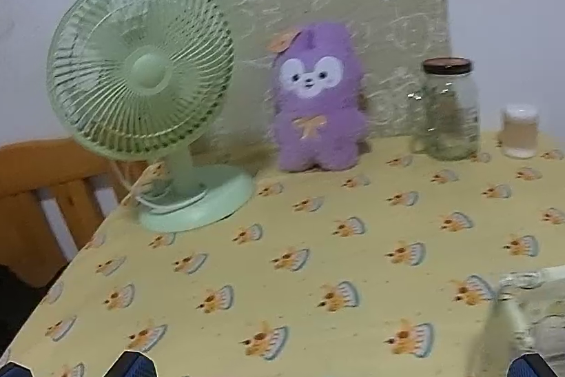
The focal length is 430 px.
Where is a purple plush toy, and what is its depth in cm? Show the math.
Pixel: (320, 123)
Endpoints: (275, 97), (357, 95)
Size in the image = √((357 − 275)² + (97 − 95)²) = 82 px
Real size ≈ 11.9 cm
Depth = focal length × real size ÷ size in the image = 430 × 11.9 ÷ 82 = 62.4 cm
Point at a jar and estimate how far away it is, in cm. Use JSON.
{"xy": [446, 98], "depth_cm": 54.4}
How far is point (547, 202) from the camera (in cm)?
45.7
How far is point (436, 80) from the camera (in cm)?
53.8
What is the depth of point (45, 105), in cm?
65.9
